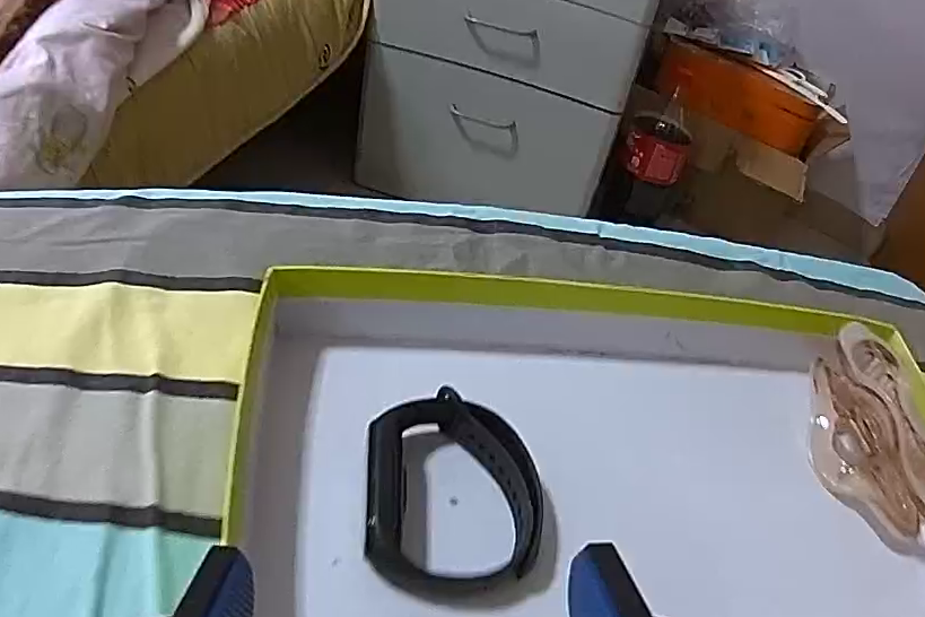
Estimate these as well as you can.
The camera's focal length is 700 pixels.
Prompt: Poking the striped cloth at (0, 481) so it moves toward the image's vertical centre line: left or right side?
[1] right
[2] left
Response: 2

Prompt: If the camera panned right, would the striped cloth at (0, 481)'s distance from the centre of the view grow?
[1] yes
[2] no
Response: 1

